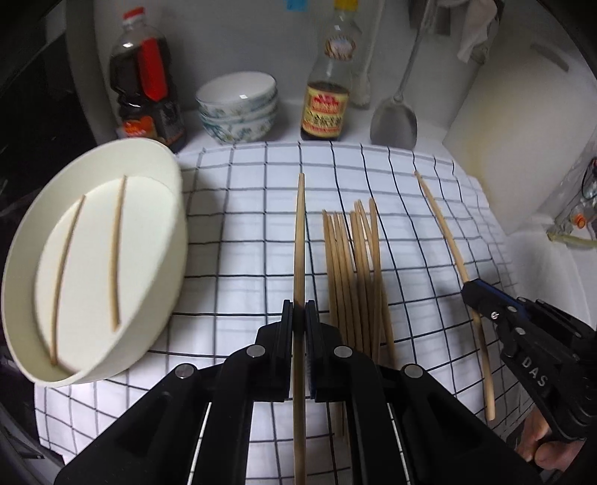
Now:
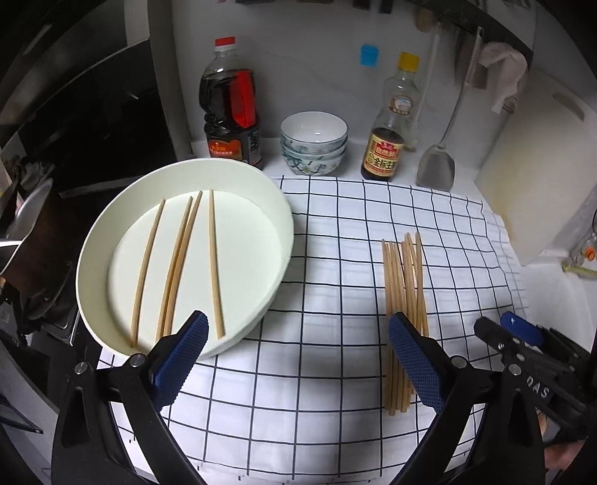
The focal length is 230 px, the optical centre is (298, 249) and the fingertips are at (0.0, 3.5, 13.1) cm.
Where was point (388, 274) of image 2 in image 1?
[331, 254]
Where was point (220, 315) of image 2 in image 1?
[116, 321]
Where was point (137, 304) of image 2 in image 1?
[54, 320]
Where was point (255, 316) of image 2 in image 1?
[132, 320]
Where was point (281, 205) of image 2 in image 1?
[176, 180]
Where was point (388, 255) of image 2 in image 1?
[332, 230]
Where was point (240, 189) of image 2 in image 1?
[150, 170]
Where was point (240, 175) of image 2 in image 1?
[145, 154]
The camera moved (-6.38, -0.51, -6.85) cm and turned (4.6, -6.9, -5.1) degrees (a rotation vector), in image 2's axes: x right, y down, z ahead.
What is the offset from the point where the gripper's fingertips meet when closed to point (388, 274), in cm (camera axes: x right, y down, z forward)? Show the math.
Match in image 1: (331, 254)
Lens distortion: too large to triangulate
Estimated depth: about 30.1 cm
Right of the camera: about 12.5 cm
Down from the camera: about 3.4 cm
Offset = (right, down, depth) - fingertips = (12.5, 3.4, 30.1) - (0.0, 3.5, 13.1) = (12.5, -0.1, 17.0) cm
If I closed now, would that point be between the fingertips? no
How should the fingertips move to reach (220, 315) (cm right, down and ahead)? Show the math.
Match in image 1: (116, 321)
Lens distortion: too large to triangulate
Estimated depth: about 23.3 cm
Right of the camera: about -8.6 cm
Down from the camera: about 7.2 cm
Offset = (right, down, depth) - fingertips = (-8.6, 7.2, 23.3) - (0.0, 3.5, 13.1) = (-8.6, 3.7, 10.2) cm
If I closed now, would that point be between the fingertips? no
